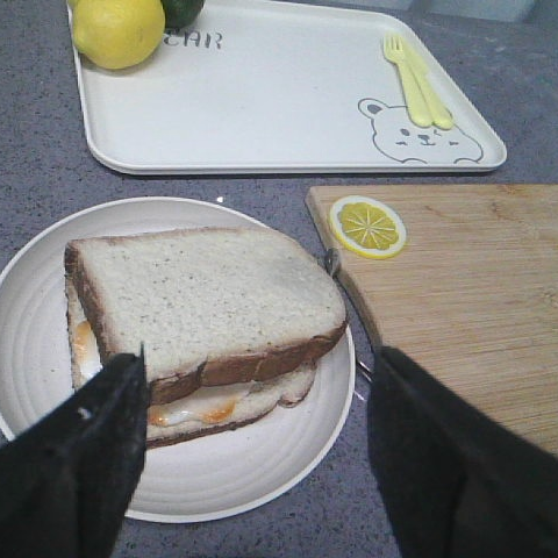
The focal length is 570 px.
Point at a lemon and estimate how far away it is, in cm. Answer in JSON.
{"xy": [364, 223], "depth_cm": 41.1}
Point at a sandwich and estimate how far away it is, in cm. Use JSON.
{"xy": [233, 313], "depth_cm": 29.2}
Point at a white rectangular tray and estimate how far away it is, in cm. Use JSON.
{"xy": [271, 86], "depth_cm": 53.2}
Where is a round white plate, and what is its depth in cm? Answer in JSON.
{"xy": [222, 476], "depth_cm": 28.2}
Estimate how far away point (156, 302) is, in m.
0.283
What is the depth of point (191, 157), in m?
0.439
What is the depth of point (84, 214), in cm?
34.1
